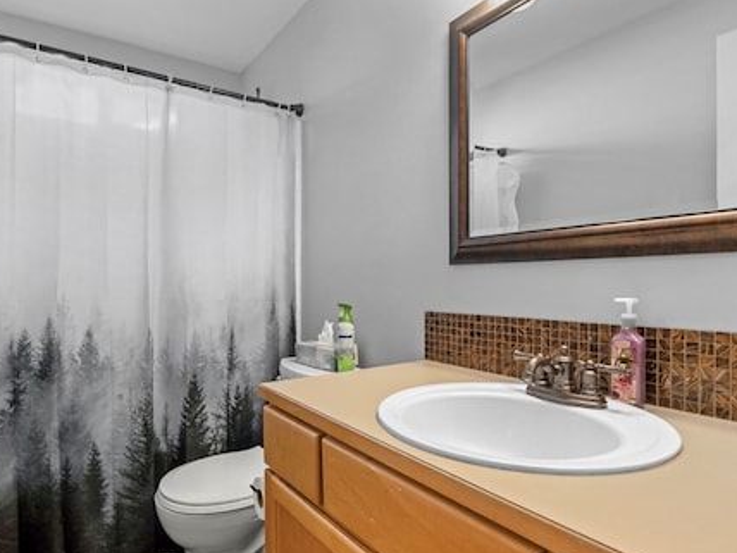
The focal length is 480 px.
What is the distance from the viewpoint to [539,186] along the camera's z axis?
115cm

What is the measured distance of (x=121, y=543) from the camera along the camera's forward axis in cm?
179

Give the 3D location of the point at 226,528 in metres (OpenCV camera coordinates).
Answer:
(-0.44, 0.78, 1.47)

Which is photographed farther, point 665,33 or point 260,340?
point 260,340

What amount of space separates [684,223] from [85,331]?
1858 millimetres

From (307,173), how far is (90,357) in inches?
44.2

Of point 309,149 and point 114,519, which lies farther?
point 309,149

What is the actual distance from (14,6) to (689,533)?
291 cm

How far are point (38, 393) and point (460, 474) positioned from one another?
168cm

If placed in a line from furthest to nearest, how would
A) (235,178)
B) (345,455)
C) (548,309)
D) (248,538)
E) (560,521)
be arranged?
1. (235,178)
2. (248,538)
3. (548,309)
4. (345,455)
5. (560,521)

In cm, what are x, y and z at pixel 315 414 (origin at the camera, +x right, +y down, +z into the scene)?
(-10, 26, 91)

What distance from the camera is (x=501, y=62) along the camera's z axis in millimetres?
1230

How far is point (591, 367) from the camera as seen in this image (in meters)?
0.90

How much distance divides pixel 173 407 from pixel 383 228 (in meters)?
1.10

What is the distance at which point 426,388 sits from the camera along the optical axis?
39.7 inches

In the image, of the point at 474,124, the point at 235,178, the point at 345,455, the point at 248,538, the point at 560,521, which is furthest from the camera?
the point at 235,178

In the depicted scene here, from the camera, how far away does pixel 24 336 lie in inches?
66.3

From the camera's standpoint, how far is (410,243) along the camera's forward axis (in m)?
1.54

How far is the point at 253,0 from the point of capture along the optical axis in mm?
2135

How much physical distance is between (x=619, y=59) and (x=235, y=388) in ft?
5.76

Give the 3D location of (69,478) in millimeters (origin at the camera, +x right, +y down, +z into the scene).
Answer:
(-1066, 724, 1733)

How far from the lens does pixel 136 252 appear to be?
187 centimetres

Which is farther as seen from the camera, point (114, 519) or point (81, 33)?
point (81, 33)
